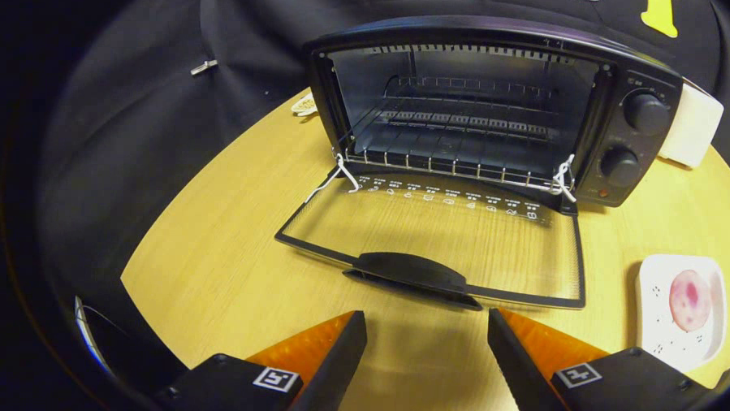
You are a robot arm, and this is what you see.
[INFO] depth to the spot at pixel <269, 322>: 9 inches
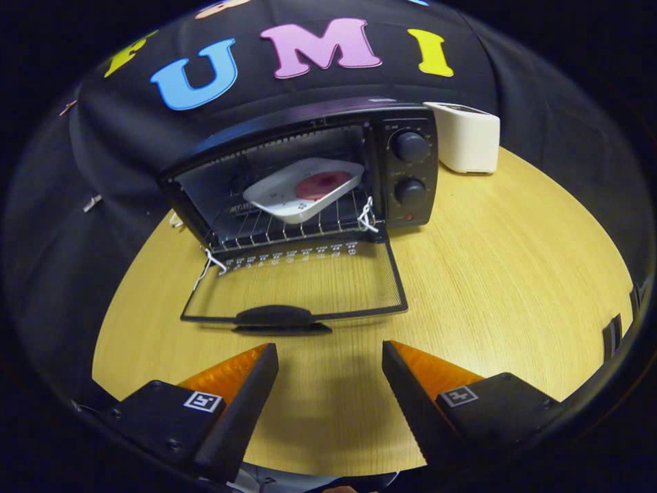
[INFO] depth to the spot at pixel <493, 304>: 8 inches
